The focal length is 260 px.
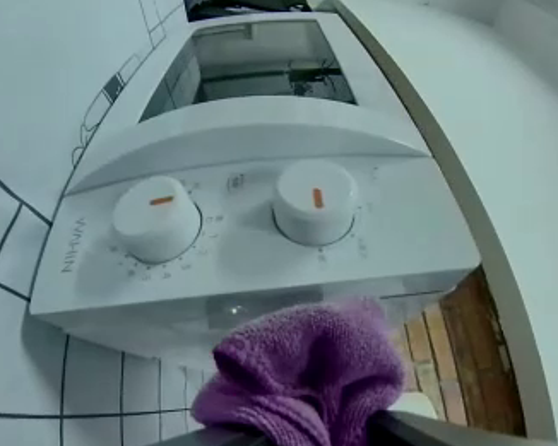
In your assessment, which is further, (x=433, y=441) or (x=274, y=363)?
(x=274, y=363)

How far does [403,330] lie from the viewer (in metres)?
0.523

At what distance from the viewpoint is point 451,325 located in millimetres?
517

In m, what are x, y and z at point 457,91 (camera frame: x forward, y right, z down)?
(0.935, 0.723, -0.606)

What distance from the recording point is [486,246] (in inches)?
21.56

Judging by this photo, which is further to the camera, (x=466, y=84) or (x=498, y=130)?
(x=466, y=84)

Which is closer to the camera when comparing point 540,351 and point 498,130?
point 540,351

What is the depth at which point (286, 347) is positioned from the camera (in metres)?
0.080

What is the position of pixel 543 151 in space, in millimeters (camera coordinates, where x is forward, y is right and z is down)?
(731, 1012, -357)

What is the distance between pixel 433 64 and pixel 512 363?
52.93 inches

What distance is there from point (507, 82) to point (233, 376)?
1828 millimetres

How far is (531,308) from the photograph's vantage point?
0.392 meters

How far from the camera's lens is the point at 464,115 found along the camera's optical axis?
821 millimetres

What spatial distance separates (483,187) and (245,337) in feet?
2.591

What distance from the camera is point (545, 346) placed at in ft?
1.110

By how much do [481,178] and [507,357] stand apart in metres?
0.511

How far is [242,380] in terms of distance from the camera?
7.7cm
